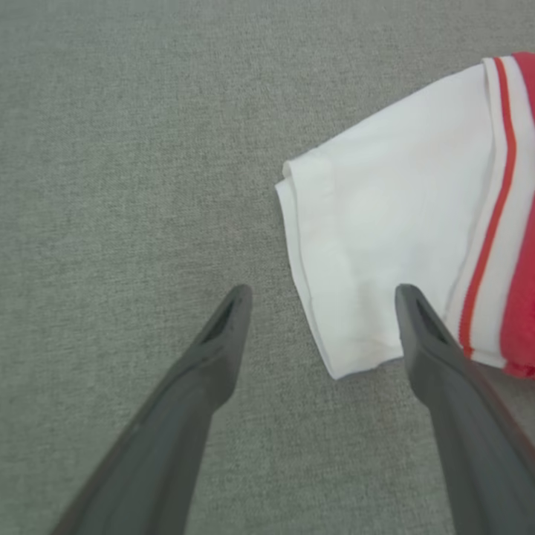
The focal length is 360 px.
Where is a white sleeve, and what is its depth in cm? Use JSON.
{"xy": [382, 192], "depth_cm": 13.7}
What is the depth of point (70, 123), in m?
0.148
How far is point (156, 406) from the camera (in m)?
0.067
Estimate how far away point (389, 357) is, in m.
0.120
